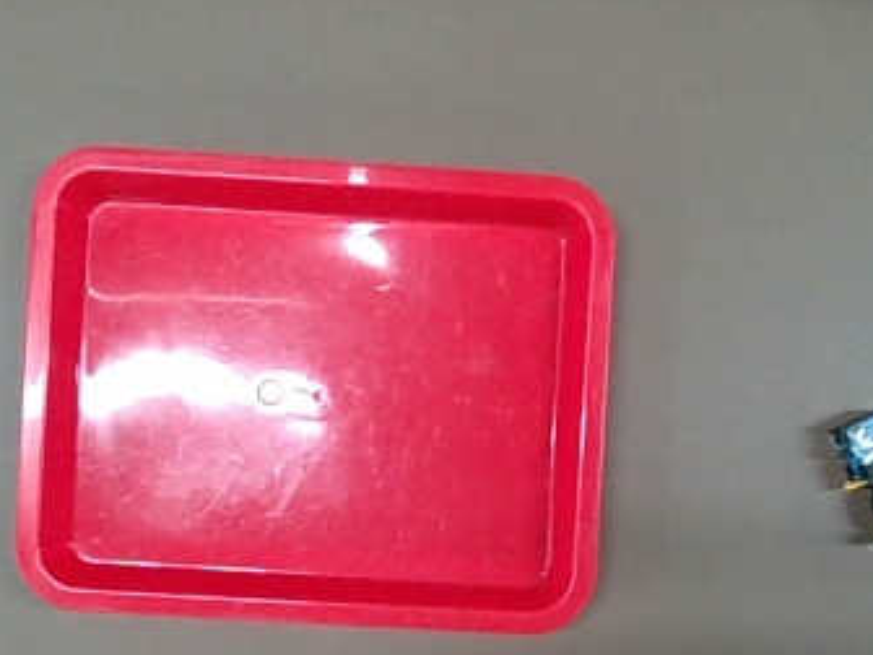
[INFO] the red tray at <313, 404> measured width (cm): 33.0
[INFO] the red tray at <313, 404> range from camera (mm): 602
